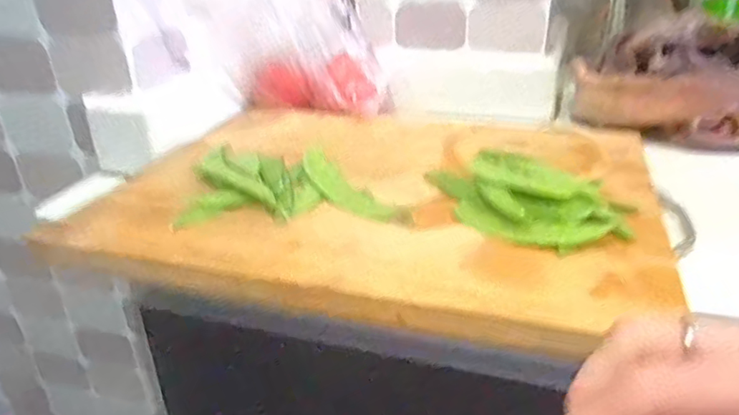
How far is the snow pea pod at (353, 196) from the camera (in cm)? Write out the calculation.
Opposite edges: (304, 155), (407, 225)
True span ≈ 8.3 cm
Span in pixels = sqrt((407 - 304)^2 + (225 - 155)^2) = 125 px
Focal length ≈ 560 px
Distance from the camera = focal length * true span / span in pixels = 560 * 8.3 / 125 = 37.2 cm
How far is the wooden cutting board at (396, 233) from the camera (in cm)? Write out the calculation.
Opposite edges: (29, 233), (685, 308)
True span ≈ 46.9 cm
Span in pixels = sqrt((685 - 29)^2 + (308 - 233)^2) = 660 px
Distance from the camera = focal length * true span / span in pixels = 560 * 46.9 / 660 = 39.8 cm
